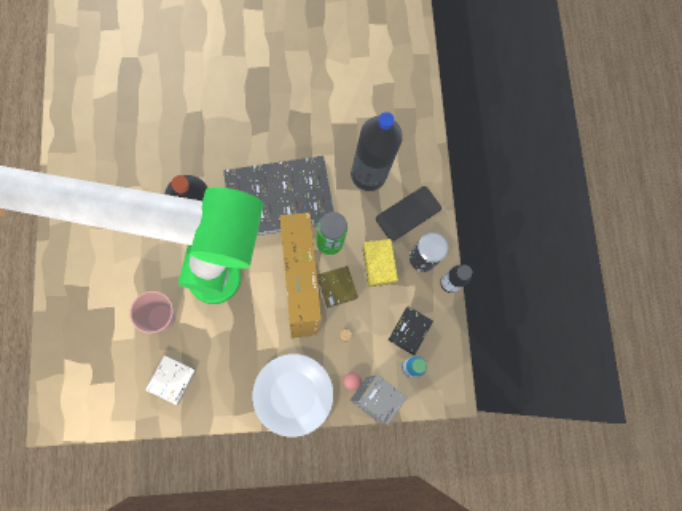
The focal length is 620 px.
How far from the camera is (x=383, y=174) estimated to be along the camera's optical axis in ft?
4.578

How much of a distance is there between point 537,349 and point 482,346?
0.427 meters

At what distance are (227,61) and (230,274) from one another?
0.552 meters

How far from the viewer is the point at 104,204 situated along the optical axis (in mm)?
946

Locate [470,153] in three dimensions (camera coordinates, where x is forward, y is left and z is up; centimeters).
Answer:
(186.2, -38.8, 30.5)

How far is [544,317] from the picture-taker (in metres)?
1.382

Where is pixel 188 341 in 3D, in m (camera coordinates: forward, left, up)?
(1.392, 0.340, -0.192)

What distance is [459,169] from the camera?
1990mm

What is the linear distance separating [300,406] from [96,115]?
2.776ft

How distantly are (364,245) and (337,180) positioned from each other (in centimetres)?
18.3

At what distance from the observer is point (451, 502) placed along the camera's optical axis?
167.4 centimetres

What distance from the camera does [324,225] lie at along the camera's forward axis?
1314mm

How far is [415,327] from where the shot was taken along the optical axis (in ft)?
4.613

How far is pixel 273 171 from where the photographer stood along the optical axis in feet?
4.807

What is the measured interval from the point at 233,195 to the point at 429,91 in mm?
830

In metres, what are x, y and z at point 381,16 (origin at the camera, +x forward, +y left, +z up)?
(1.604, -0.105, 0.619)

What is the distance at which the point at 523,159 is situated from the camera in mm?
1453
